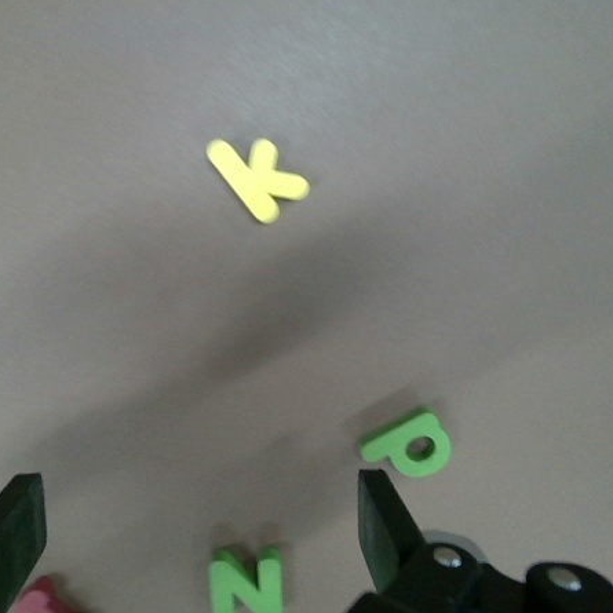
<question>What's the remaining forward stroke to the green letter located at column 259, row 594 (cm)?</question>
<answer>5</answer>
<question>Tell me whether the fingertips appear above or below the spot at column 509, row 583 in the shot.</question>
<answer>above</answer>
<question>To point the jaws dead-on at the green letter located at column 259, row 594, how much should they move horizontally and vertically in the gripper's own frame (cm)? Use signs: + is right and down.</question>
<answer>[+2, +7]</answer>
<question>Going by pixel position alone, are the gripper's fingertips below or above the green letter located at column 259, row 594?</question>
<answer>above</answer>
